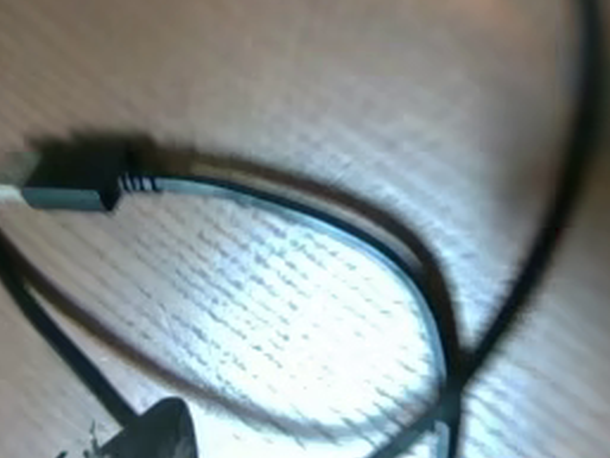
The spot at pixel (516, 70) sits 13.3 centimetres from the camera.
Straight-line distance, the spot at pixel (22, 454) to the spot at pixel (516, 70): 15.0 centimetres.
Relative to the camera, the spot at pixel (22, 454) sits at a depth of 19.9 centimetres.
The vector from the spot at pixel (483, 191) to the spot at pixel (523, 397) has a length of 4.0 centimetres.
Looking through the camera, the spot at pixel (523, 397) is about 14.4 centimetres away.
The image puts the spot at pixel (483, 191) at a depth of 13.9 centimetres.
